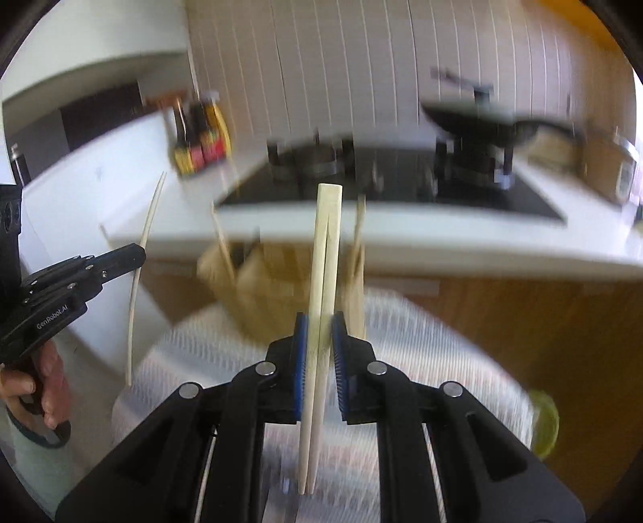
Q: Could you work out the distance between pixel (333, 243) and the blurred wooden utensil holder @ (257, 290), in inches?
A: ~5.2in
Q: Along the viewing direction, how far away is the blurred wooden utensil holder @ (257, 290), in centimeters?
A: Estimated at 24.2cm.
